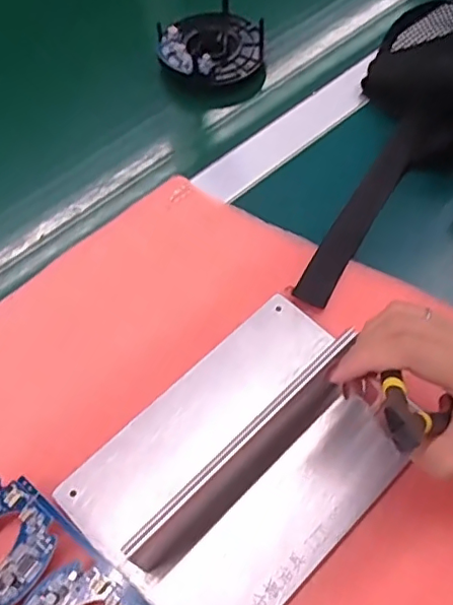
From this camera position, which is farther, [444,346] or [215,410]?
[215,410]

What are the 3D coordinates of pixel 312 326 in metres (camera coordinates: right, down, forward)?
(0.060, 0.017, 0.400)

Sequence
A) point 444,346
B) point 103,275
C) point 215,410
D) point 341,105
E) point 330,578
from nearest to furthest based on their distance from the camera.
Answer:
point 444,346
point 330,578
point 215,410
point 103,275
point 341,105

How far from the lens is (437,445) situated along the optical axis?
0.285m

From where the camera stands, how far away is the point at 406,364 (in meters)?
0.276

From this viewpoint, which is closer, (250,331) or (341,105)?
(250,331)

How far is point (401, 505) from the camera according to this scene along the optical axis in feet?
1.135

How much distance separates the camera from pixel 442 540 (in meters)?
0.338

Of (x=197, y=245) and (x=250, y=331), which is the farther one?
(x=197, y=245)

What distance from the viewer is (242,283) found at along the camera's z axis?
0.442 meters

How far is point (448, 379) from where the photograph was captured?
276 millimetres

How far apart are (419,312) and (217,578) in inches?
7.37

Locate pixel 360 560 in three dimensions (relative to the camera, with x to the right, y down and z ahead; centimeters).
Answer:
(8.0, 15.4, 33.7)

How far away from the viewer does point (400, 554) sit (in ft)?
1.107

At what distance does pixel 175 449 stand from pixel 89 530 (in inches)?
2.71

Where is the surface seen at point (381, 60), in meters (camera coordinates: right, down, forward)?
(0.140, -0.218, 0.529)

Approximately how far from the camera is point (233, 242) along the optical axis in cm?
45.3

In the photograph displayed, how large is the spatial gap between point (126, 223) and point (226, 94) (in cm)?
18.9

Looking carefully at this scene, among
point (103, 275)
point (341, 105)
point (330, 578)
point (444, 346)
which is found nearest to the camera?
point (444, 346)

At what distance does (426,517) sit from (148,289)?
0.249m

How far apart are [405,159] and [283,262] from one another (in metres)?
0.148

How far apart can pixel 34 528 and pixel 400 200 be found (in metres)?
0.375

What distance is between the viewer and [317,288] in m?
0.436
